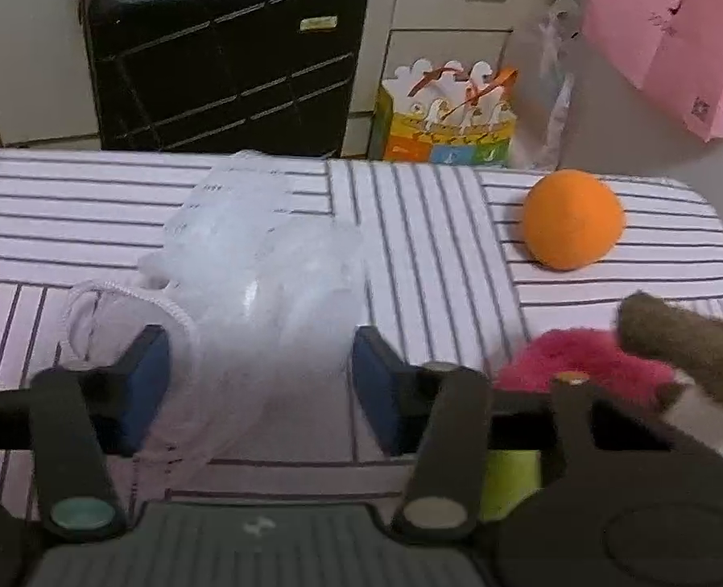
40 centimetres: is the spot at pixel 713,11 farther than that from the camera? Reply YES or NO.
YES
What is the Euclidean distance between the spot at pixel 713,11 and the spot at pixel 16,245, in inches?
approximately 31.1 inches
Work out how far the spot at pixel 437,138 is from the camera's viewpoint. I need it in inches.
approximately 41.7 inches
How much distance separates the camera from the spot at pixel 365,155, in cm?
approximately 120.6 centimetres
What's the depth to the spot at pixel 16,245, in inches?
approximately 7.8 inches
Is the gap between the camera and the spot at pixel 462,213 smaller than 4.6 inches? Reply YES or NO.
NO
